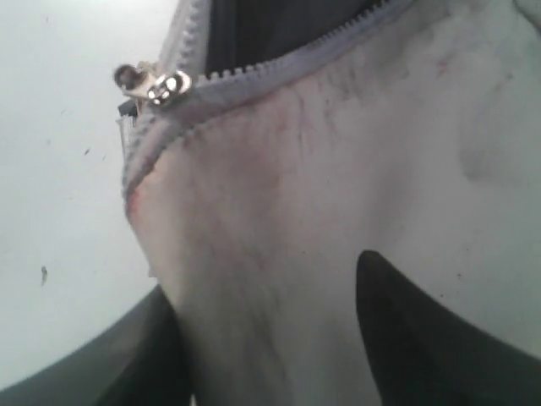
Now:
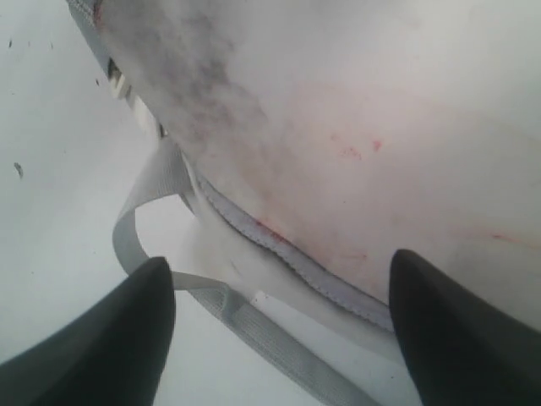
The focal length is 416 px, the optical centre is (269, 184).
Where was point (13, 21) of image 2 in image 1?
[93, 135]
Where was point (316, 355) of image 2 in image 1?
out of view
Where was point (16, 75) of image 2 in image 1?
[76, 184]
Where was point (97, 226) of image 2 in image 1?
hidden
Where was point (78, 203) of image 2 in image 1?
[81, 332]
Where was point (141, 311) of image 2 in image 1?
on the gripper
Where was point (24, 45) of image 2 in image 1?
[94, 159]
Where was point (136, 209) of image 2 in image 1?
hidden
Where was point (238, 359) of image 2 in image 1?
out of view
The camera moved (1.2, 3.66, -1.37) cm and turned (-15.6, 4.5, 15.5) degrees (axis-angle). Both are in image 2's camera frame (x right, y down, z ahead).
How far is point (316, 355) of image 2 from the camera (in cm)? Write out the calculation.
Same point in image 1: out of view, so can't triangulate
Depth: about 24.0 cm
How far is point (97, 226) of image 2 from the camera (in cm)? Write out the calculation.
Same point in image 1: hidden, so can't triangulate
Depth: about 27.4 cm
